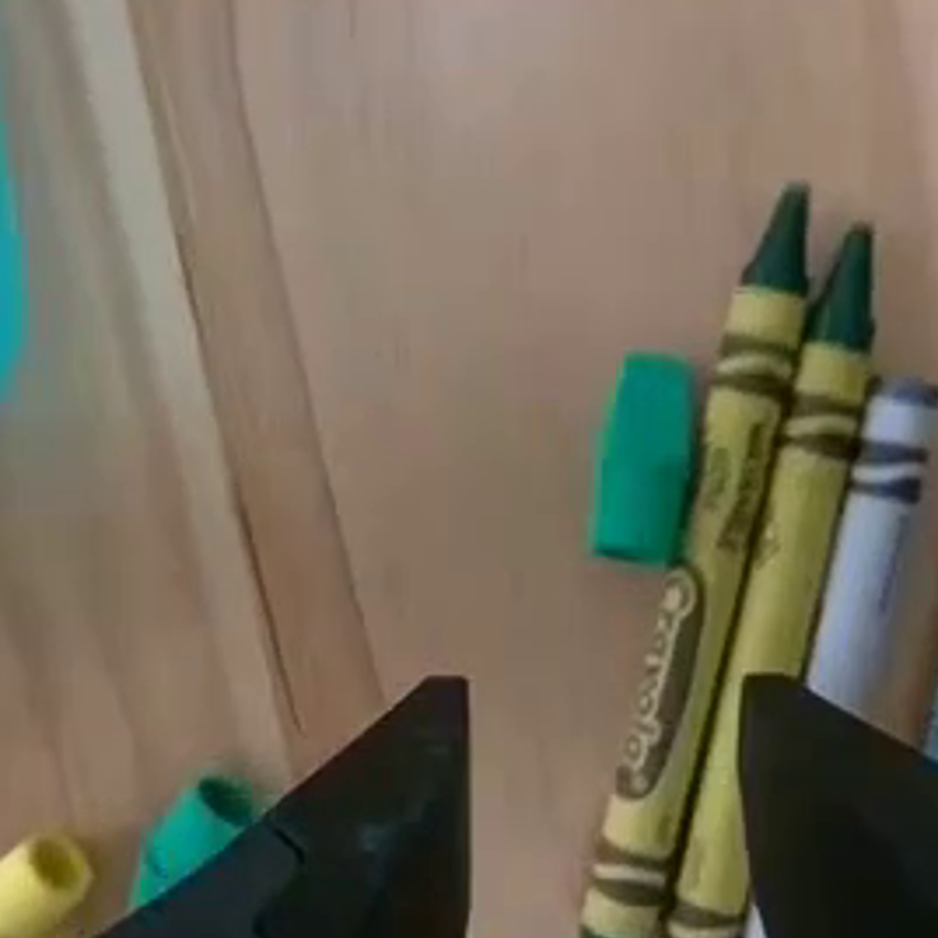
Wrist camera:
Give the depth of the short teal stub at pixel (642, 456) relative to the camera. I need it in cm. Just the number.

13.2

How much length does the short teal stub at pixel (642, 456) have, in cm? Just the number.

2.4

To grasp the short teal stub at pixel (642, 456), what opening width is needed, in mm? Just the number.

11

